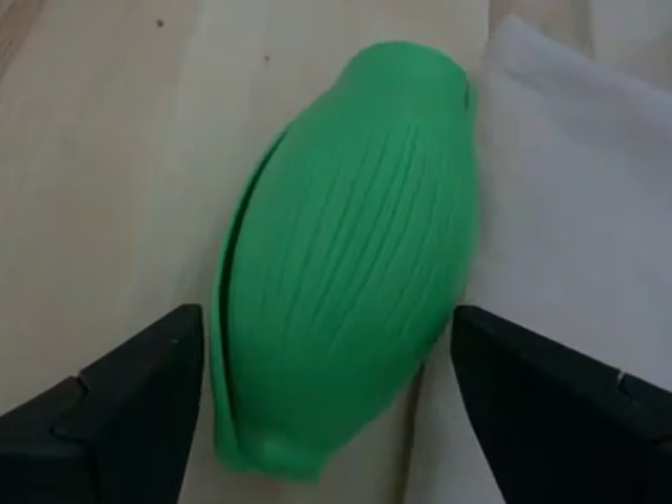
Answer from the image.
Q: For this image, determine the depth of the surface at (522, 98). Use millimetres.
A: 168 millimetres
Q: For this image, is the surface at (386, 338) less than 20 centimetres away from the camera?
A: yes
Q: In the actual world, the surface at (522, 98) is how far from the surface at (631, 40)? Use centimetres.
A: 9.3 centimetres
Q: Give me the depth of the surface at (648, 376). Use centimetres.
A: 15.6 centimetres
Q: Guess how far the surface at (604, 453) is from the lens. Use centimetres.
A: 6.9 centimetres
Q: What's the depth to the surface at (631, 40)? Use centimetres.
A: 22.7 centimetres
